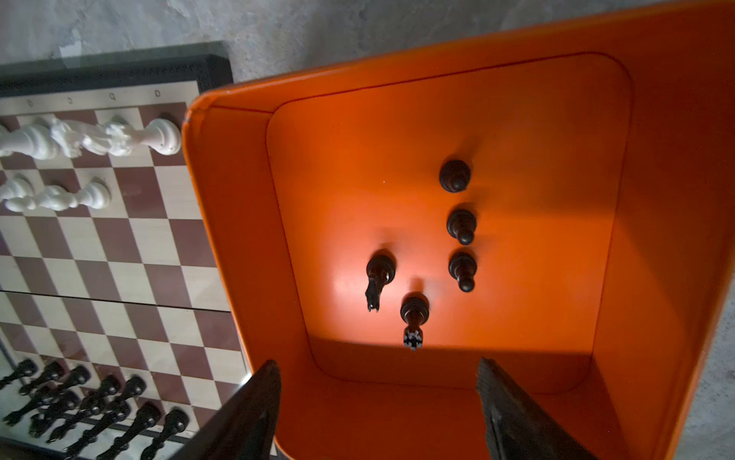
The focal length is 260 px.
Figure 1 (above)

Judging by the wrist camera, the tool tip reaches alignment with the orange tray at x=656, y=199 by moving up.
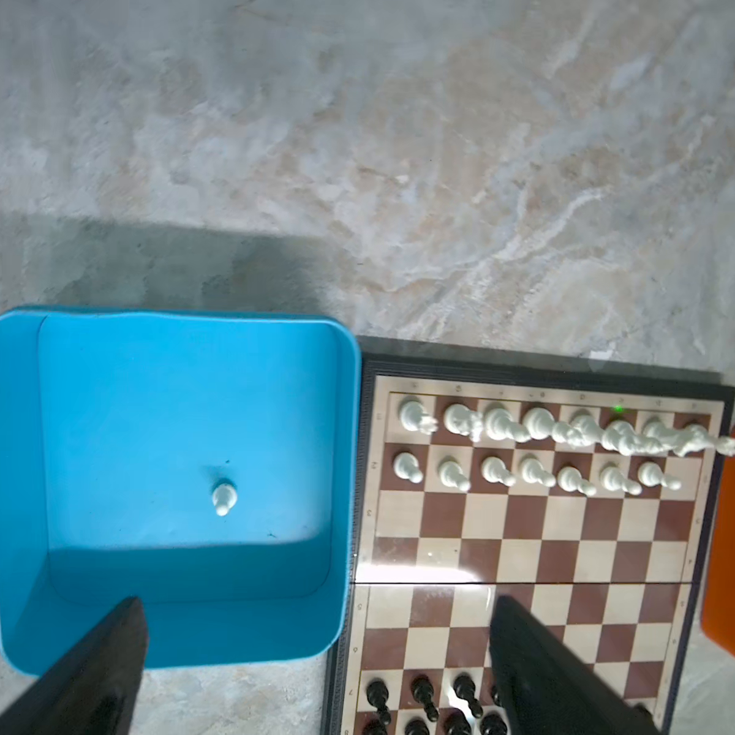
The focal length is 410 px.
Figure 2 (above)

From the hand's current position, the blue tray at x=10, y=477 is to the left.
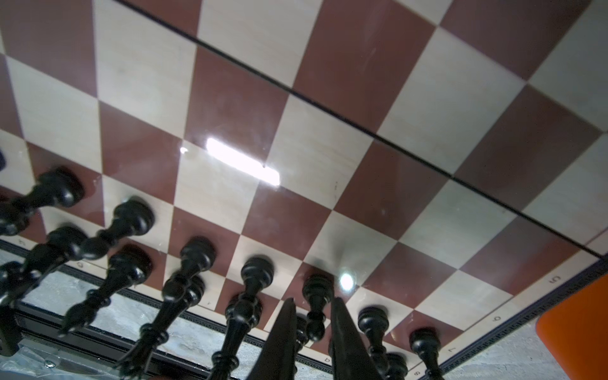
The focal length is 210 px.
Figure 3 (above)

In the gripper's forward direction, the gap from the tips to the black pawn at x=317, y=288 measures 0.3 in.
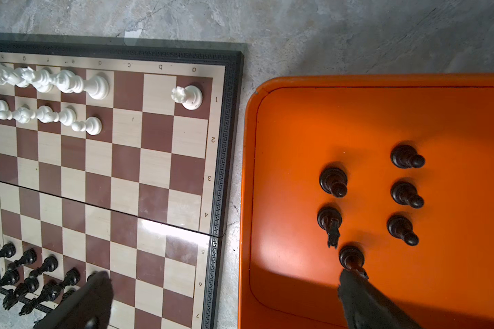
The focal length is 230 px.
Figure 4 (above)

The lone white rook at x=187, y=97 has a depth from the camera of 6.9 in.
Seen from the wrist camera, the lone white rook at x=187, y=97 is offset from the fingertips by 1.0 in left.
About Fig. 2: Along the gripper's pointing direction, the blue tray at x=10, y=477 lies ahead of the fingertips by 4.5 in.
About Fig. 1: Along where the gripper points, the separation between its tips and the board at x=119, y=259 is 3.7 in.
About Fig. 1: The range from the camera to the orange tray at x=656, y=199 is 4.1 in.
